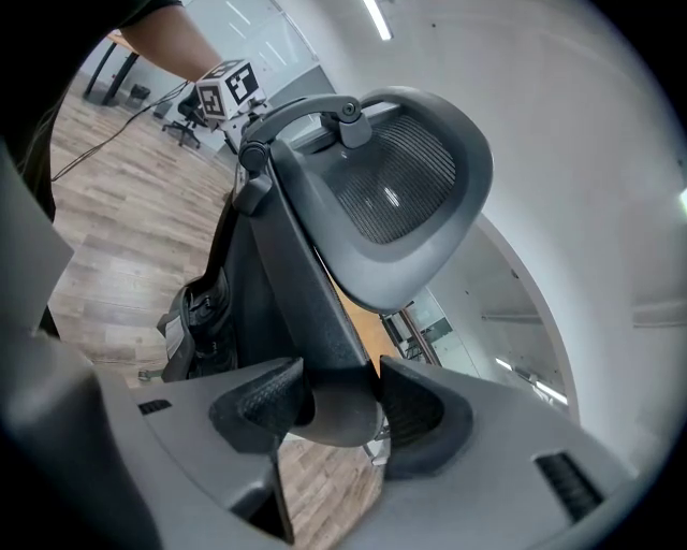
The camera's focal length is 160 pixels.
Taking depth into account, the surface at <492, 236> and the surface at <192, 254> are 9.0 ft apart.
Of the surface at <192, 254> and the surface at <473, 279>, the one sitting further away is the surface at <473, 279>.
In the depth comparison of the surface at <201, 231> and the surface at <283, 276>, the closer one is the surface at <283, 276>.
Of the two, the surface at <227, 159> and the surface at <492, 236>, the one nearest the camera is the surface at <492, 236>.
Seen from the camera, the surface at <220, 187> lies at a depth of 5.9 ft.
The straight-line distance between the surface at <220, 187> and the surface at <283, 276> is 8.8 ft.
